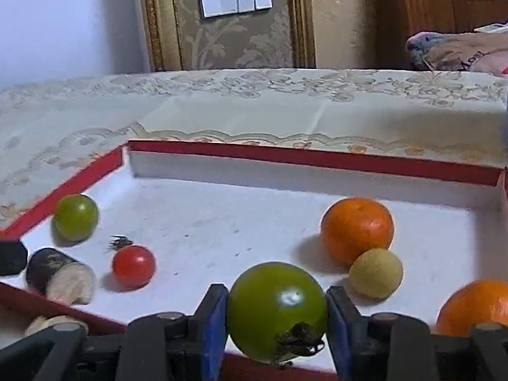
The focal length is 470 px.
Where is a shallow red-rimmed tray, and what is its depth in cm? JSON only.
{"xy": [214, 211], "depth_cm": 35.3}
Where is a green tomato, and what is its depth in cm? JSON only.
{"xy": [277, 311], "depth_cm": 12.7}
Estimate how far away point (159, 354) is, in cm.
8.0
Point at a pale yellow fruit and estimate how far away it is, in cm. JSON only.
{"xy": [376, 274], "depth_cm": 24.4}
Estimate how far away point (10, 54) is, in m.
0.918
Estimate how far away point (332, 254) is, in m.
0.277
